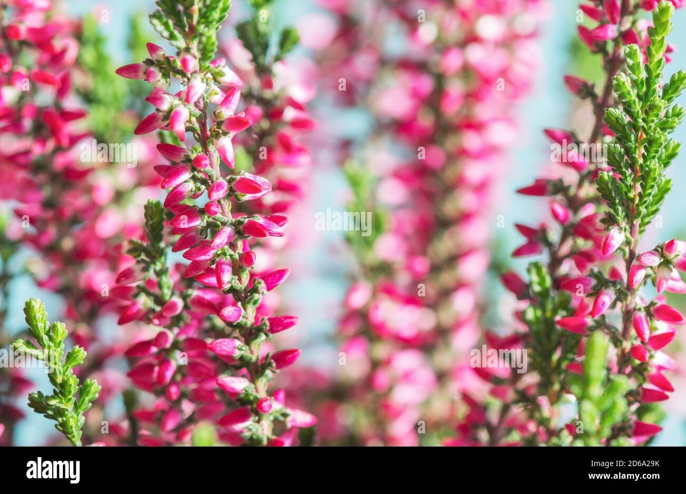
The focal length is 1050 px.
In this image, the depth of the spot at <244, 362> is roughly 13 centimetres.
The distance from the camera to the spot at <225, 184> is 12 centimetres.
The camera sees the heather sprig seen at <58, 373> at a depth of 12 centimetres.
